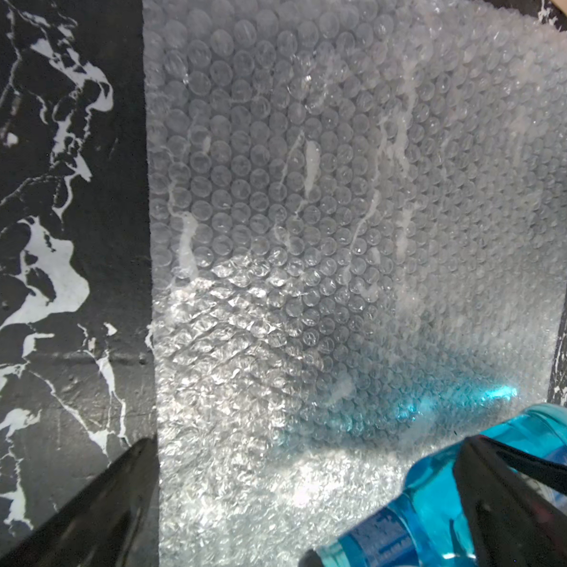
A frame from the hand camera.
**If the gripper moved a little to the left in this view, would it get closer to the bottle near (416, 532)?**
no

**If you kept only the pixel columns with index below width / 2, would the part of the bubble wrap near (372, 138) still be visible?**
no

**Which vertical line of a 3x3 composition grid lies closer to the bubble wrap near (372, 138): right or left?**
right

